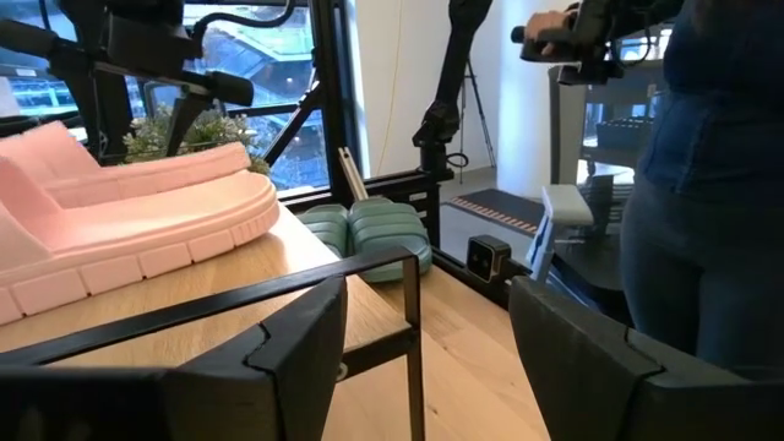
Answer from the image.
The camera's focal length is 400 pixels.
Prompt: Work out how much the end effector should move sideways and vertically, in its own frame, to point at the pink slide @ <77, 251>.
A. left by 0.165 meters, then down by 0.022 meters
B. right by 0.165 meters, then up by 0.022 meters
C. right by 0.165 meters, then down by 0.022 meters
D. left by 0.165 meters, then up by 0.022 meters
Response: A

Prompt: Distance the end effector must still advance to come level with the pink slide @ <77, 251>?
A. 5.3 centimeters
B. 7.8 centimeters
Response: B

